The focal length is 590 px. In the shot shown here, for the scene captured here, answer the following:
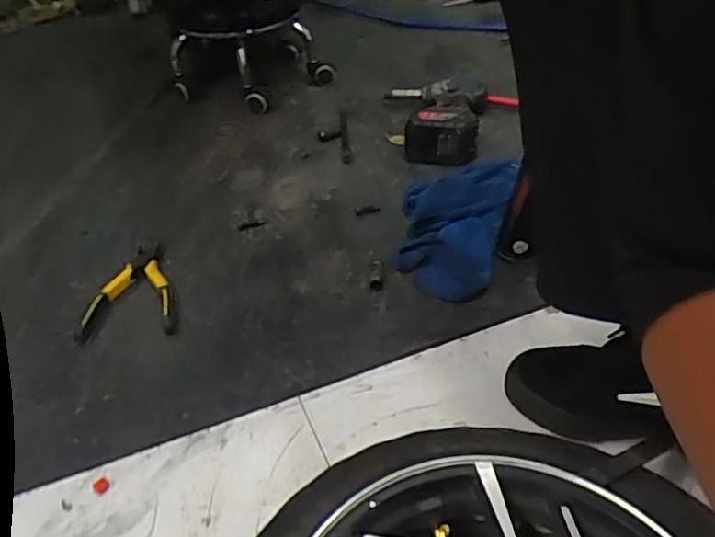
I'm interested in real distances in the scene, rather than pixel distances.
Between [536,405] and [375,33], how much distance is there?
1.12 meters

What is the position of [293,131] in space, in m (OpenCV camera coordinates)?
(-0.118, -0.255, 1.102)

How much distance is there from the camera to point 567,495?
48.1cm

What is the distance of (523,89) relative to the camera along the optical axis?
58.3cm

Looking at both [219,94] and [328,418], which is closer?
[328,418]

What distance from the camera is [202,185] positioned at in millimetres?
976

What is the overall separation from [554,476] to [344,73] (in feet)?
3.22

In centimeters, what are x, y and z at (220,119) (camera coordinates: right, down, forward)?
(-25.9, -28.0, 112.2)

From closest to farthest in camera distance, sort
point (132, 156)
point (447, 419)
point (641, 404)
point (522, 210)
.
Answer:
point (641, 404) → point (447, 419) → point (522, 210) → point (132, 156)

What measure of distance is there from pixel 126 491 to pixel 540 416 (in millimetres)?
418

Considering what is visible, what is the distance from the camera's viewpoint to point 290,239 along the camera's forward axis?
85.7 cm

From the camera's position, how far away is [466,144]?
994 mm

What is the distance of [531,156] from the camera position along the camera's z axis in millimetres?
676

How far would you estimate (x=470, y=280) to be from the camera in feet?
2.59

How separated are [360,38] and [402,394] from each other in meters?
1.03

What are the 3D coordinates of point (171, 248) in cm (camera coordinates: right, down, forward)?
(-27.0, -2.9, 86.1)

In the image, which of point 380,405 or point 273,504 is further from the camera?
point 380,405

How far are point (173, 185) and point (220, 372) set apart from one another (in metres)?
0.40

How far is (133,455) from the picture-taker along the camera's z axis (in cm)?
60.6

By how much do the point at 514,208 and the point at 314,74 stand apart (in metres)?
0.64

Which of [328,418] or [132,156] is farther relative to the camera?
[132,156]

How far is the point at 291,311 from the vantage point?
75.1cm

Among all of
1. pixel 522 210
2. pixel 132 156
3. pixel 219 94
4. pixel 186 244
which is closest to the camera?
pixel 522 210
